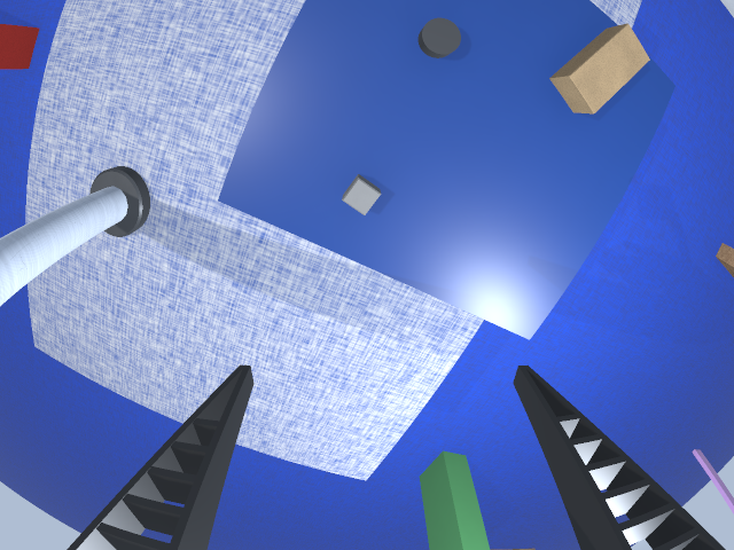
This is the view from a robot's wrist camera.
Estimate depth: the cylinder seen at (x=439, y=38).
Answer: I'd estimate 0.309 m.
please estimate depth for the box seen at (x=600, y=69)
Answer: Estimated at 0.297 m.
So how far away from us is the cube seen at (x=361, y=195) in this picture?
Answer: Around 0.375 m.
